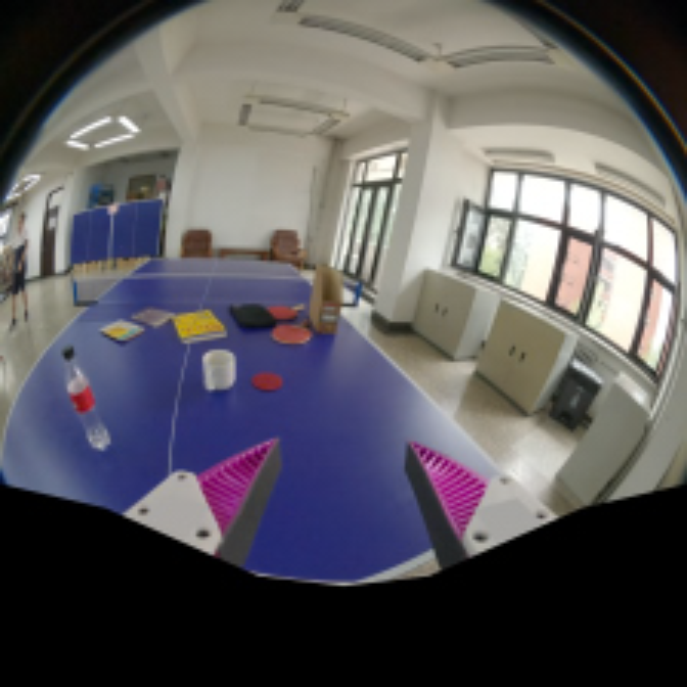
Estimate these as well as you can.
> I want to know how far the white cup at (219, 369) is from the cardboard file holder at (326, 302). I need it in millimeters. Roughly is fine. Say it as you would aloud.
five hundred ninety-two millimetres
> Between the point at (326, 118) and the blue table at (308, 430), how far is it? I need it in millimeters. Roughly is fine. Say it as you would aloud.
five thousand nine hundred ninety-six millimetres
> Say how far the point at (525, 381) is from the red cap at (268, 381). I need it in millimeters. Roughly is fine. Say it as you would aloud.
two thousand five hundred thirty-two millimetres
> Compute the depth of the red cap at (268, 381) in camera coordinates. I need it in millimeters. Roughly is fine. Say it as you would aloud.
seven hundred sixty-three millimetres
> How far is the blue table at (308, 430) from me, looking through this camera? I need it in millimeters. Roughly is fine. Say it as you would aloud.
six hundred sixteen millimetres
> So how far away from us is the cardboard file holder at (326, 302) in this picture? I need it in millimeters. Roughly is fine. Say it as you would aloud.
one thousand one hundred twenty millimetres
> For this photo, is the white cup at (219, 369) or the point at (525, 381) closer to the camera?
the white cup at (219, 369)
